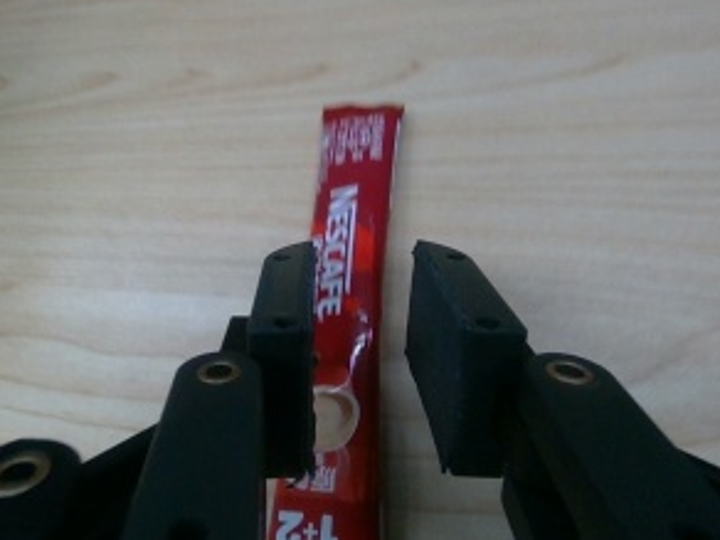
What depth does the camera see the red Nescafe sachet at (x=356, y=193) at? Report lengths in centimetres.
~14.8 centimetres

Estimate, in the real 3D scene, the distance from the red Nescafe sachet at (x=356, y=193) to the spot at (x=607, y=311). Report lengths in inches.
~2.8 inches

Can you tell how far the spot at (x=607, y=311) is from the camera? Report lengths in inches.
~5.4 inches

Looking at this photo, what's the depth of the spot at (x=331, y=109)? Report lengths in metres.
~0.174 metres

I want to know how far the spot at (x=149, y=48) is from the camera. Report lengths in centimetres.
~20.9 centimetres

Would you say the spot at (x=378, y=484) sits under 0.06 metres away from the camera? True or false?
False

